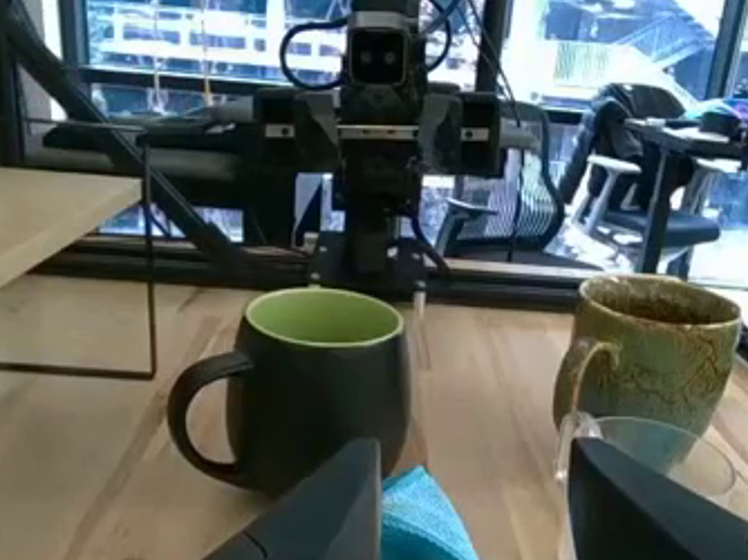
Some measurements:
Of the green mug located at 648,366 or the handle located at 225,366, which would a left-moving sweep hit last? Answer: the handle
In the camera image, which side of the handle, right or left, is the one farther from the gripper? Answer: left
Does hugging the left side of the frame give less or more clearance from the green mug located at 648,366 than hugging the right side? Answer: more
